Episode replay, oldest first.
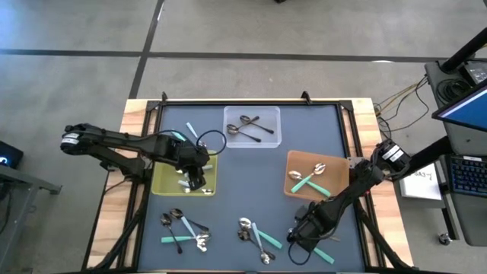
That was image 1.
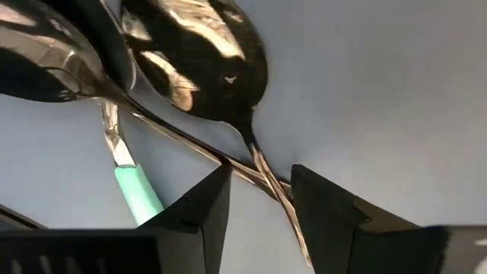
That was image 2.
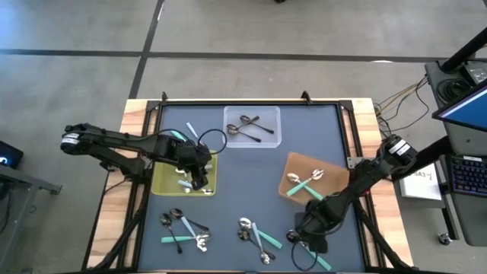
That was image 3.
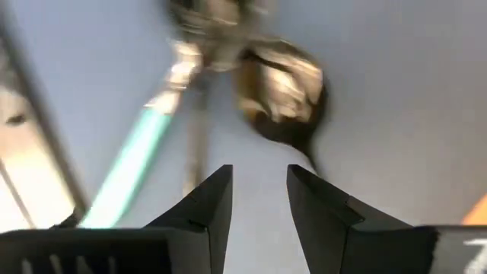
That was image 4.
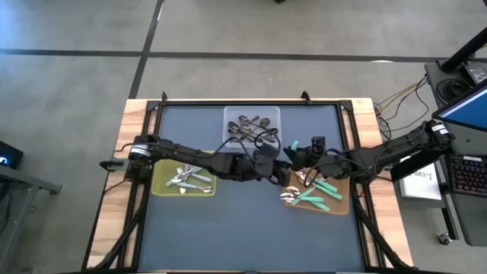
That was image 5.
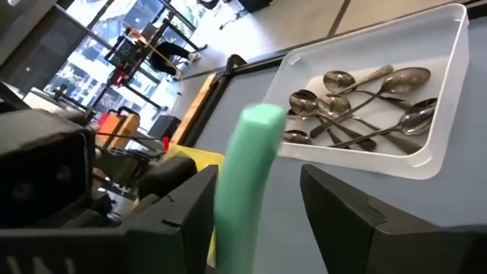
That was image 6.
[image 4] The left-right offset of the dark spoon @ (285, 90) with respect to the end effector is eight millimetres right.
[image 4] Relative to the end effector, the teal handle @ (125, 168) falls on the left.
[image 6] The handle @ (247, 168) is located twenty-five millimetres from the end effector's fingertips.
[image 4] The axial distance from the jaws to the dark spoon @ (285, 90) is sixteen millimetres.
